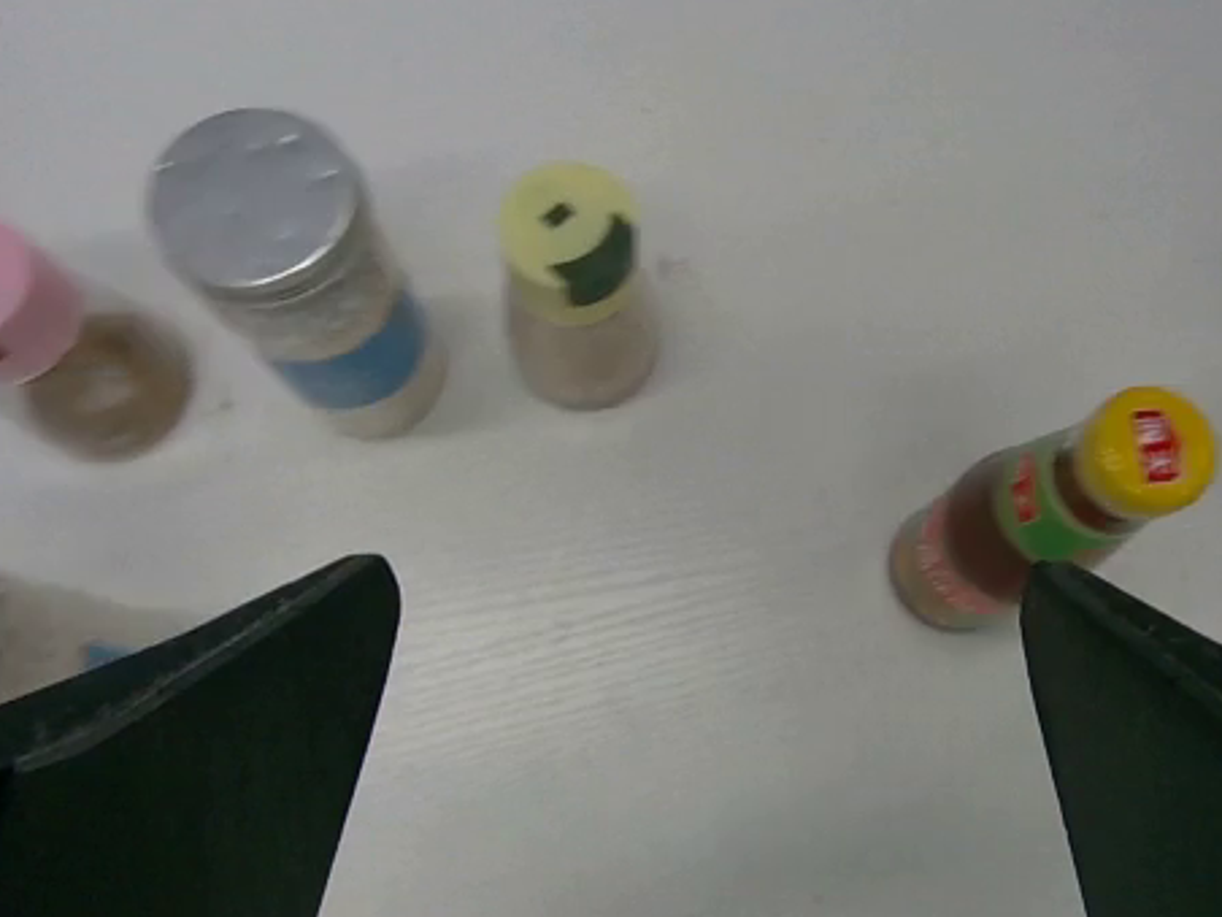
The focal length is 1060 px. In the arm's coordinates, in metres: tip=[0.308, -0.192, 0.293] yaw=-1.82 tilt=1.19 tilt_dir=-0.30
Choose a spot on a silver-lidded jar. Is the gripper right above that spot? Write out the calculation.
Silver-lidded jar: at (258, 204)
Going straight down, the gripper lands at: (647, 714)
Offset right in the image ≈ -0.118 m
Offset up in the image ≈ 0.129 m
Image right, in the arm's axes = (cos(yaw), sin(yaw)) = (cos(-1.82), sin(-1.82)) = (-0.247, -0.969)
Image up, in the arm's axes = (-sin(yaw), cos(yaw)) = (0.969, -0.247)
Move = offset right * image right + offset up * image up = -0.118 * (-0.247, -0.969) + 0.129 * (0.969, -0.247) = (0.154, 0.082) m
Goal = tip + move = (0.308, -0.192) + (0.154, 0.082) = (0.462, -0.110) m
Distance to move = sqrt(0.154^2 + 0.082^2) = 0.174 m
Lined up (within 0.02 m)? 0.174 >= 0.02, so no
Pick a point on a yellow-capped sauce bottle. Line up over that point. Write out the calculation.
Yellow-capped sauce bottle: at (1063, 496)
Going straight down, the gripper lands at: (647, 714)
Offset right in the image ≈ 0.103 m
Offset up in the image ≈ 0.046 m
Image right, in the arm's axes = (cos(yaw), sin(yaw)) = (cos(-1.82), sin(-1.82)) = (-0.247, -0.969)
Image up, in the arm's axes = (-sin(yaw), cos(yaw)) = (0.969, -0.247)
Move = offset right * image right + offset up * image up = 0.103 * (-0.247, -0.969) + 0.046 * (0.969, -0.247) = (0.019, -0.111) m
Goal = tip + move = (0.308, -0.192) + (0.019, -0.111) = (0.327, -0.303) m
Distance to move = sqrt(0.019^2 + (-0.111)^2) = 0.113 m
Lined up already (within 0.02 m)? 0.113 >= 0.02, so no
